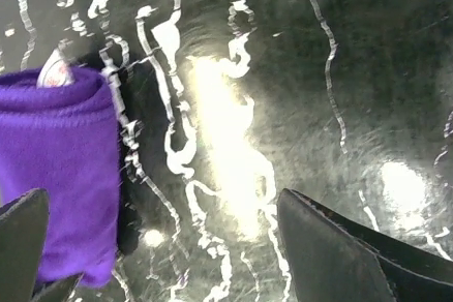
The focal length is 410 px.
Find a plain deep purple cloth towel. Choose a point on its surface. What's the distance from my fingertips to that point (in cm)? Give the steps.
Where the fingertips would meet: at (161, 200), depth: about 14.9 cm
Plain deep purple cloth towel: at (49, 138), depth: about 20.4 cm
Forward = object depth - fingertip depth = 20.4 - 14.9 = 5.5 cm
Right of the fingertips: about -5.7 cm
Down from the fingertips: about -2.4 cm
Total distance = sqrt(forward^2 + right^2 + down^2) = sqrt(5.5^2 + (-5.7)^2 + (-2.4)^2) = 8.3 cm
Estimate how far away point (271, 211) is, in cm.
24.3
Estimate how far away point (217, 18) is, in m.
0.217
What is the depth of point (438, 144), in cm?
19.2
